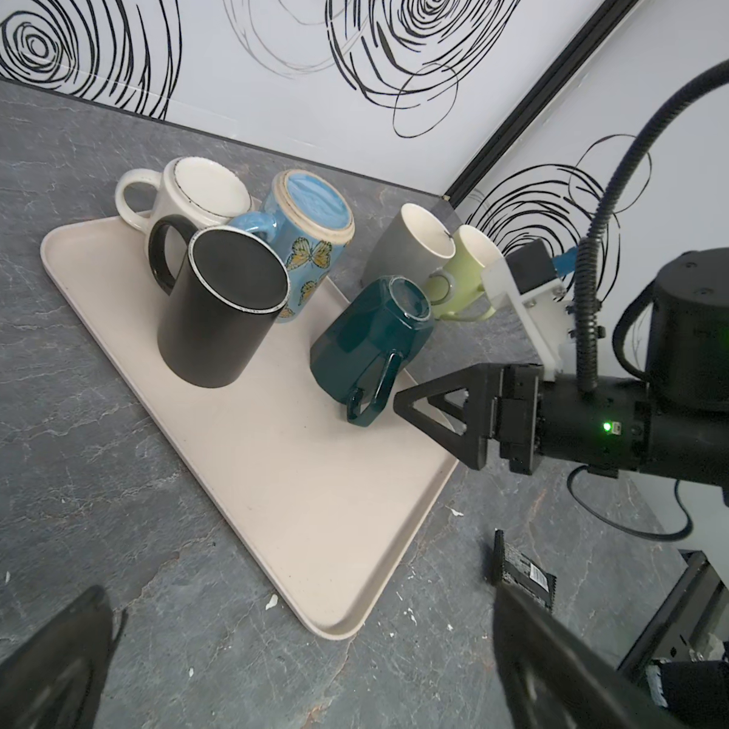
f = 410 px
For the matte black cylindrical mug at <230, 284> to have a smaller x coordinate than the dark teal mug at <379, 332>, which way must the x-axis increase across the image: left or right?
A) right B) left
A
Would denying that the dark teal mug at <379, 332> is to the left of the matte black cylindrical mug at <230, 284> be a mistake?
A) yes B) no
B
